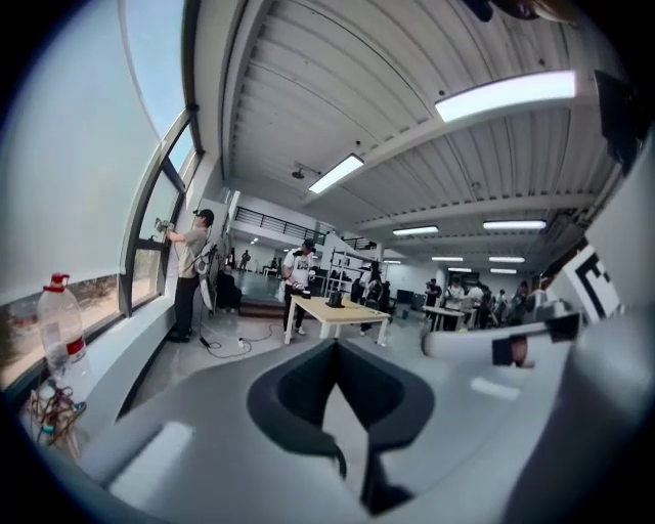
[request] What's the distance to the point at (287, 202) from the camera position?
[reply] ~342.5 cm
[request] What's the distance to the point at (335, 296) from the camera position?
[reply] ~184.0 cm
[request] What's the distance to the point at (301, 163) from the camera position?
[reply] ~225.4 cm
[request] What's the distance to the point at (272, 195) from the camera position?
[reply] ~322.5 cm
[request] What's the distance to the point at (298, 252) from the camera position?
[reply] ~223.4 cm
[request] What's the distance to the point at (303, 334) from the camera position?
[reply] ~242.7 cm
